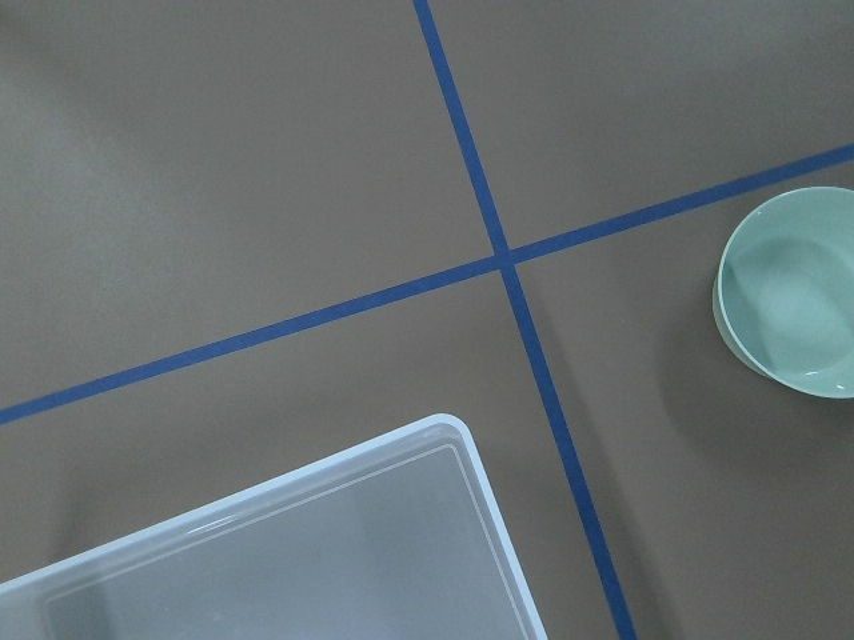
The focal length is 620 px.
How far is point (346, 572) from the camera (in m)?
0.379
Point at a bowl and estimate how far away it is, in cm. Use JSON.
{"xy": [783, 283], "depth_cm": 38.3}
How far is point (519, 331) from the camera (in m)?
0.394
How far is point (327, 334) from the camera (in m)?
0.404
